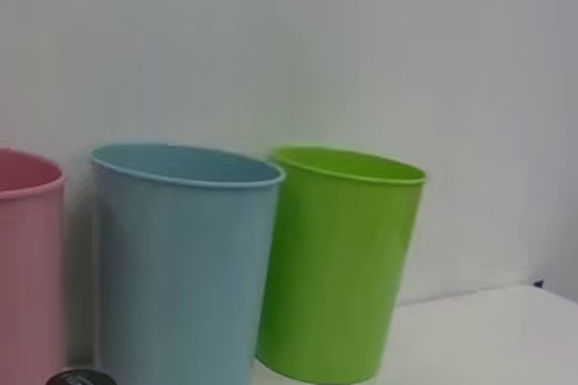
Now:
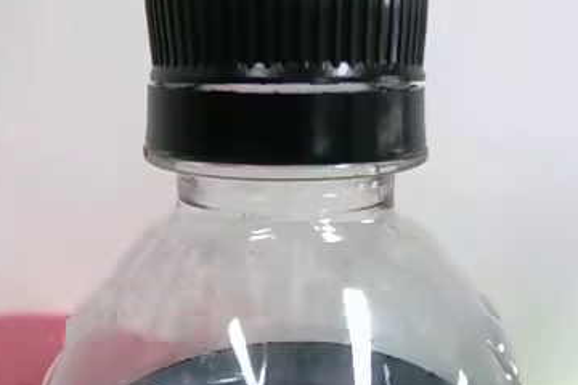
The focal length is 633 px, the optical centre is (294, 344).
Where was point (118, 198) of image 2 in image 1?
out of view
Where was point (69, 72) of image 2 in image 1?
out of view
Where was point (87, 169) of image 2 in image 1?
out of view
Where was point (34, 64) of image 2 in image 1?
out of view
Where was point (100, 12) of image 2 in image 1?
out of view
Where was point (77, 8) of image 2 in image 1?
out of view
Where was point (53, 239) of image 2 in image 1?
out of view
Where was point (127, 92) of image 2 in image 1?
out of view
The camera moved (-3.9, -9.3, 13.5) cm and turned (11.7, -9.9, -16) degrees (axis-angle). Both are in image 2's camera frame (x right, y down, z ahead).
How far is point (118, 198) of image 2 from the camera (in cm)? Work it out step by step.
In image 1: out of view, so can't triangulate
Estimated depth ≈ 38.6 cm
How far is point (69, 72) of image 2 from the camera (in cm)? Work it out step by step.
In image 1: out of view, so can't triangulate
Estimated depth ≈ 35.0 cm
